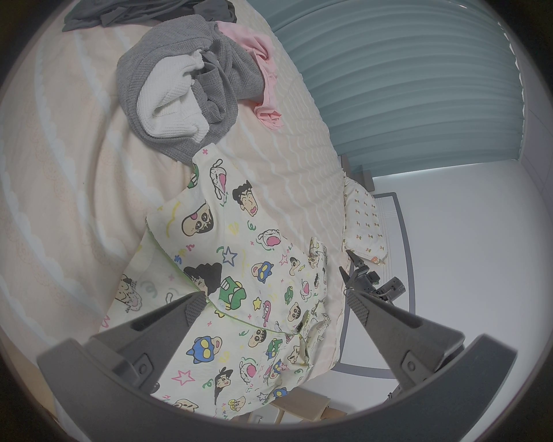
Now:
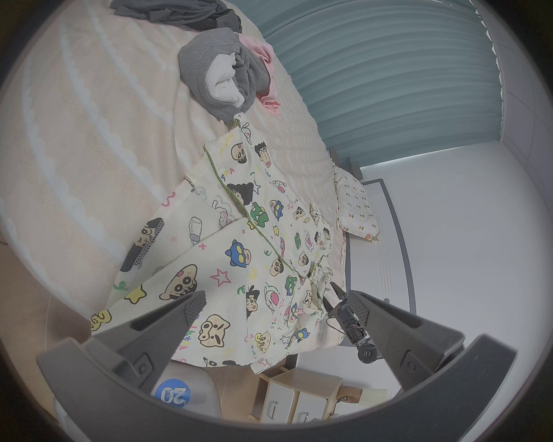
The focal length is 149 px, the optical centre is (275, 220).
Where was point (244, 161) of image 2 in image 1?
[208, 228]
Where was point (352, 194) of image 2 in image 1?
[362, 210]
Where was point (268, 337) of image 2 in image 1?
[243, 399]
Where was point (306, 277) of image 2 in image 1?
[295, 333]
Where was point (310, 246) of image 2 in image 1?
[306, 294]
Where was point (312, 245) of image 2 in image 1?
[308, 291]
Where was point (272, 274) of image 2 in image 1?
[250, 345]
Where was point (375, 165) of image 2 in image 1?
[389, 176]
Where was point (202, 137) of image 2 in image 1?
[143, 204]
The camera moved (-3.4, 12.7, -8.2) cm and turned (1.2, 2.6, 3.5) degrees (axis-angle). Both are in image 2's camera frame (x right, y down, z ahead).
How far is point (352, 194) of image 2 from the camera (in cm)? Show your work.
In image 1: (362, 210)
Lens distortion: too large to triangulate
Estimated depth ≈ 113.3 cm
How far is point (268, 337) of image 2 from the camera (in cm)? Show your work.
In image 1: (243, 399)
Lens distortion: too large to triangulate
Estimated depth ≈ 23.9 cm
